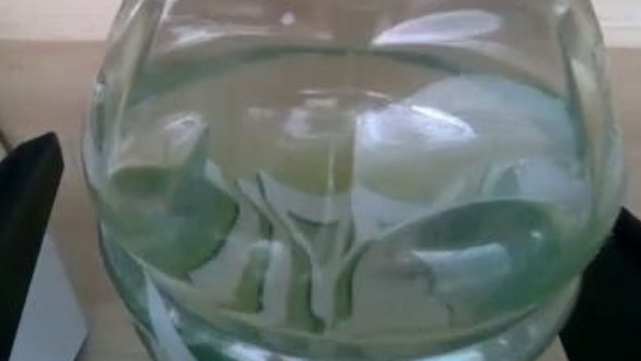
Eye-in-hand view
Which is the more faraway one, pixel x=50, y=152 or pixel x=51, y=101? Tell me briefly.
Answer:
It would be pixel x=51, y=101.
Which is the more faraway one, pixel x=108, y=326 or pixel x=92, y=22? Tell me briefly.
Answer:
It would be pixel x=92, y=22.
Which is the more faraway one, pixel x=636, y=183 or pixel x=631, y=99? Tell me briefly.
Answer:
It would be pixel x=631, y=99.
